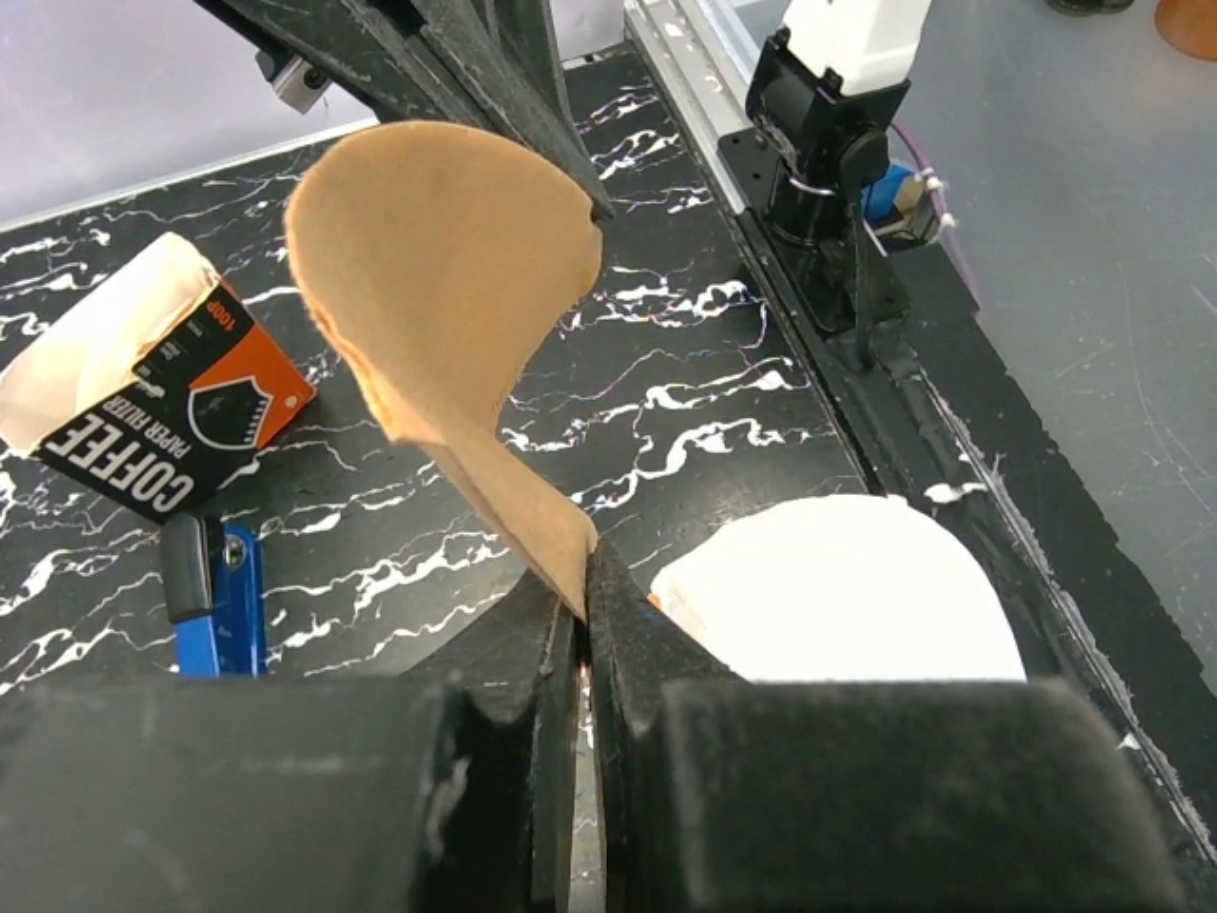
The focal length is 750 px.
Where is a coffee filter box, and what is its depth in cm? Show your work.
Position in the image: (154, 388)
Opposite edges: (62, 470), (246, 309)
Size in pixels = sqrt((246 - 62)**2 + (470 - 309)**2) = 244 px
Actual size ~ 13.0 cm
Distance = focal length * actual size / size in pixels = 750 * 13.0 / 244 = 40.0 cm
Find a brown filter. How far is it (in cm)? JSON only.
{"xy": [442, 246], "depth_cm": 11.0}
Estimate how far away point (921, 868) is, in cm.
2.9
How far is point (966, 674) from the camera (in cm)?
20.8
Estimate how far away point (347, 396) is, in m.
0.53
